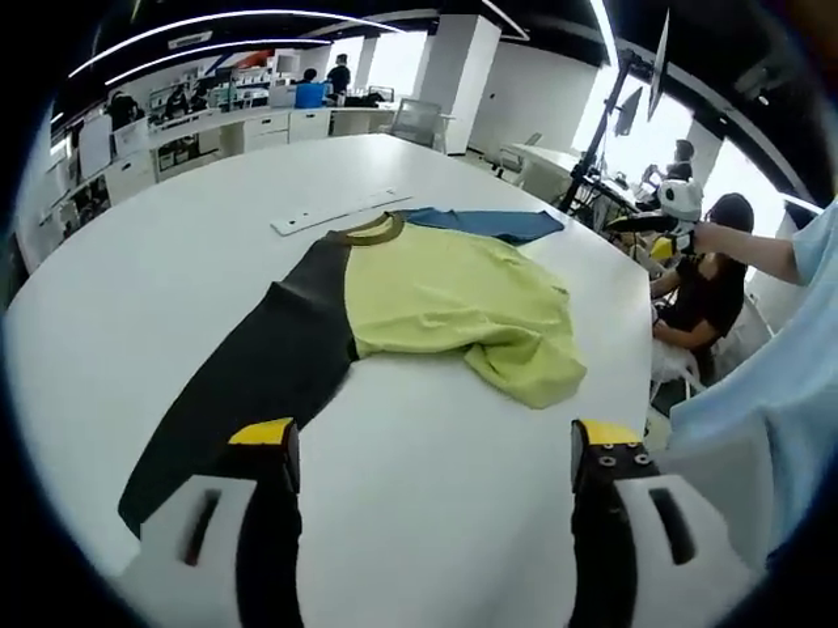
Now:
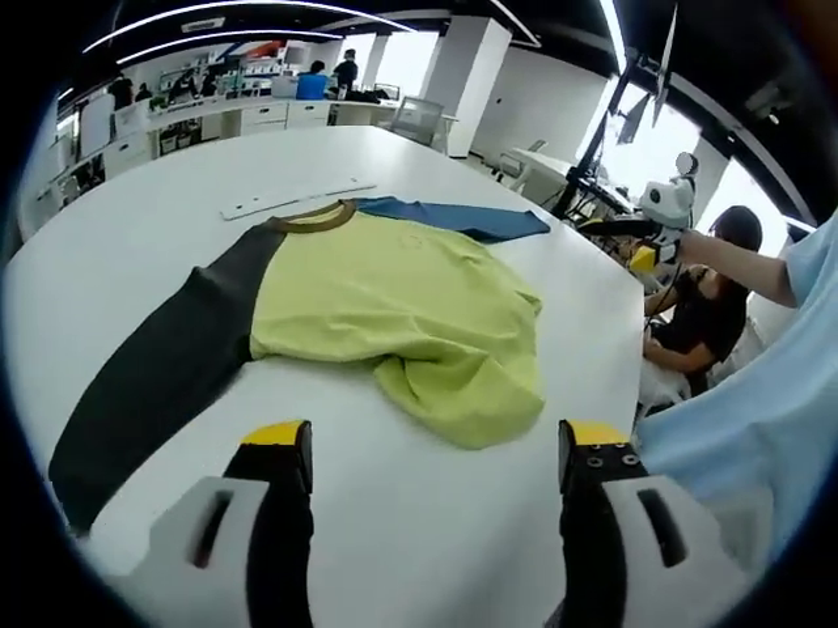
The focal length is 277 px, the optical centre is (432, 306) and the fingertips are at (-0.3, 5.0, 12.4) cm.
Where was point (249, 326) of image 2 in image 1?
[350, 330]
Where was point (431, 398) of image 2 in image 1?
[508, 371]
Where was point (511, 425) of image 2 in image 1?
[565, 388]
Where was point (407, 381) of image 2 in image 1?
[488, 361]
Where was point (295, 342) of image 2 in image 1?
[401, 339]
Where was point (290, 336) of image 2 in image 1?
[395, 335]
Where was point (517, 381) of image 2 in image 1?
[566, 354]
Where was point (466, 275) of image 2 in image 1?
[510, 275]
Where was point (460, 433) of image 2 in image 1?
[530, 396]
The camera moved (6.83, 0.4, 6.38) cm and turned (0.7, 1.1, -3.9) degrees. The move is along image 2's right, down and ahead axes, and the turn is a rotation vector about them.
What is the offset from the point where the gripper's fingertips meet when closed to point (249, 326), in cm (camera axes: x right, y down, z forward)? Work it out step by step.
Same point in image 1: (350, 330)
Lens distortion: too large to triangulate
Depth by eye: about 19.8 cm
Right of the camera: about -15.7 cm
Down from the camera: about 1.7 cm
Offset = (right, down, depth) - fingertips = (-15.7, 1.7, 19.8) - (-0.3, 5.0, 12.4) = (-15.4, -3.3, 7.4) cm
If I closed now, would that point be between the fingertips? no
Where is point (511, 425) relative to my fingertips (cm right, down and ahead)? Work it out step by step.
Same point in image 1: (565, 388)
Lens distortion: too large to triangulate
Depth by eye: about 20.0 cm
Right of the camera: about 6.3 cm
Down from the camera: about 9.5 cm
Offset = (right, down, depth) - fingertips = (6.3, 9.5, 20.0) - (-0.3, 5.0, 12.4) = (6.6, 4.5, 7.6) cm
If I closed now, would that point be between the fingertips? no
